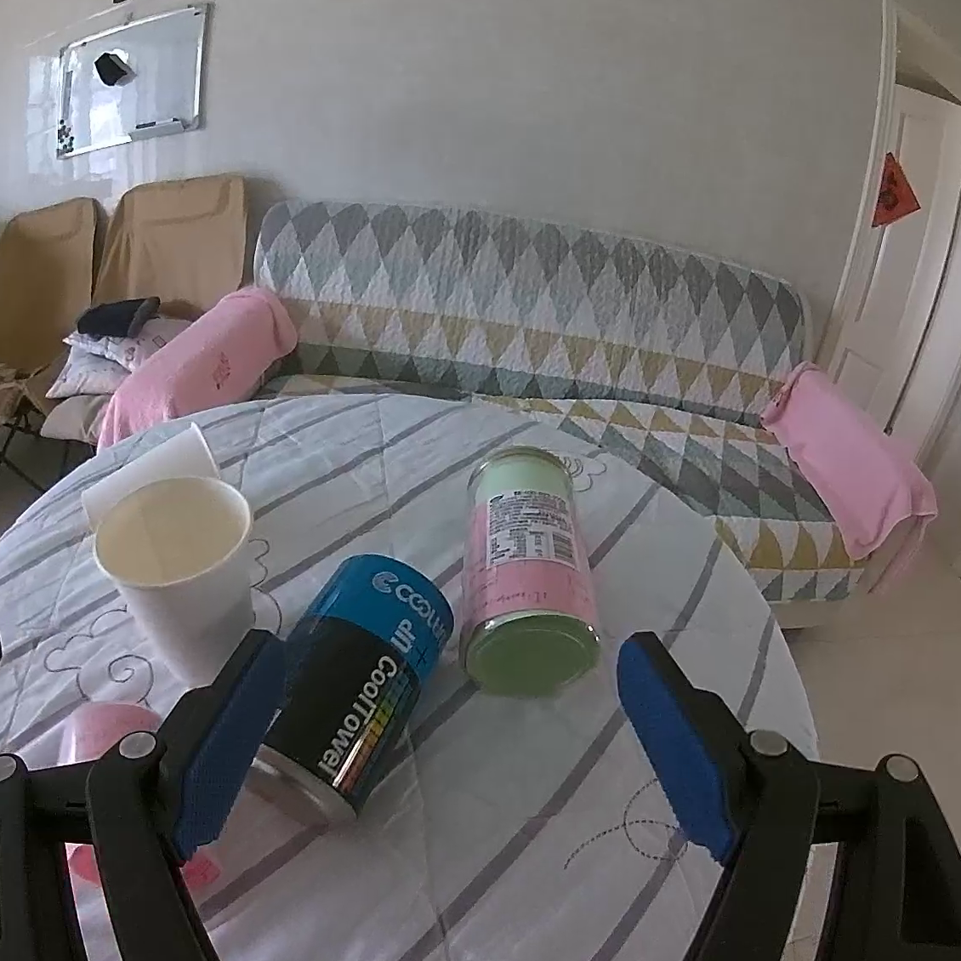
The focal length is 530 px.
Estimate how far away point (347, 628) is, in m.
0.203
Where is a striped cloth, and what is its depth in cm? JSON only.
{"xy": [517, 874], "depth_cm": 17.6}
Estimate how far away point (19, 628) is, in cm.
23.0
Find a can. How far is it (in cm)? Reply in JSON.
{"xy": [531, 636], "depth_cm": 22.0}
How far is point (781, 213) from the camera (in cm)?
119.1
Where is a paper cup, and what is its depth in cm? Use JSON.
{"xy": [186, 456], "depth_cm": 28.0}
